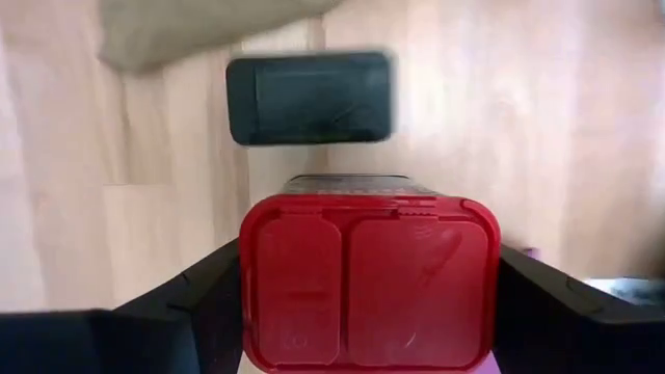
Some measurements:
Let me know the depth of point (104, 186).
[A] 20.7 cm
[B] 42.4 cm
A
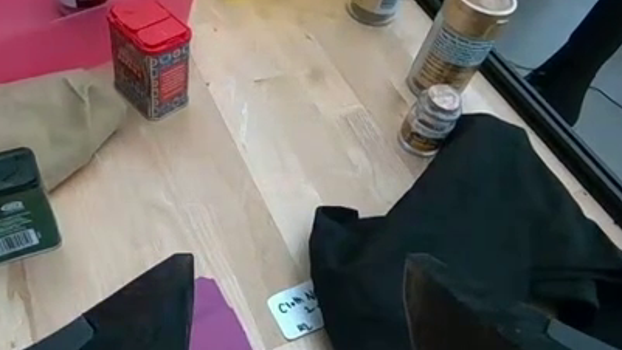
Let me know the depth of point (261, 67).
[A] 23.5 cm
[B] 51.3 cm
B
